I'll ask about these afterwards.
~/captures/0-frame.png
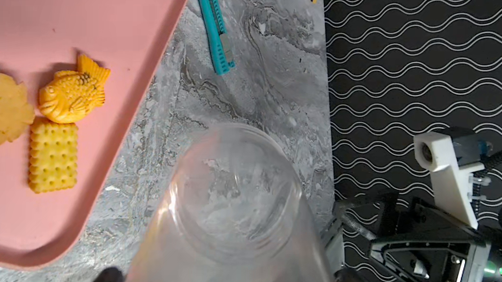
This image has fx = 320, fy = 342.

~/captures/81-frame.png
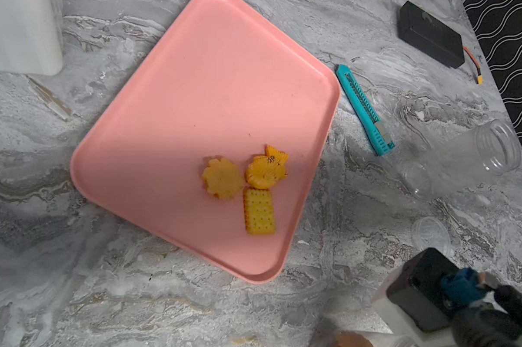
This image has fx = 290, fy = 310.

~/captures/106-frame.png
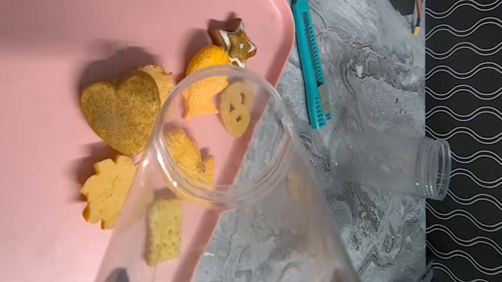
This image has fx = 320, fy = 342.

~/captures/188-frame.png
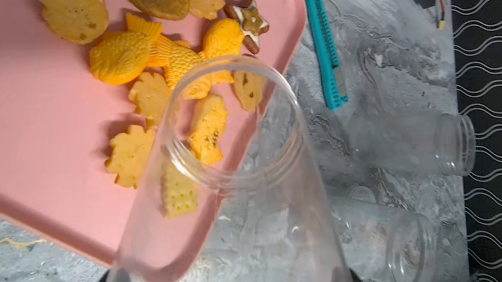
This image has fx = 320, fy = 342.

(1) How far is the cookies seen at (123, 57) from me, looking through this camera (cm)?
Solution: 22.5 cm
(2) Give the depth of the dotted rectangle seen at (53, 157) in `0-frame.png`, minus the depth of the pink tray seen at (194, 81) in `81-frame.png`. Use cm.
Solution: -10.1 cm
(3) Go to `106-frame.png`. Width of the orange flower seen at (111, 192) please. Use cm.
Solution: 2.7 cm
